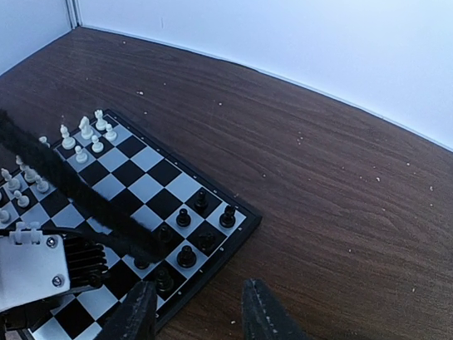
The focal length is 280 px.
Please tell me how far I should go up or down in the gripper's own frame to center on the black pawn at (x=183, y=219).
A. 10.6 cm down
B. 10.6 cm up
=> A
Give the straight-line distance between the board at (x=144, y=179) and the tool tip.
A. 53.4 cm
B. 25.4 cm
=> B
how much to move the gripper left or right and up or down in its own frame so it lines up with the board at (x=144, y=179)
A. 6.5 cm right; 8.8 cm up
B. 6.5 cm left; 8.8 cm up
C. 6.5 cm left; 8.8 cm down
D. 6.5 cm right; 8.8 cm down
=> C
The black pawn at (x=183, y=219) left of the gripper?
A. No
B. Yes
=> B
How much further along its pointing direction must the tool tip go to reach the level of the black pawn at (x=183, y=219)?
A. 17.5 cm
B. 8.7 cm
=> A
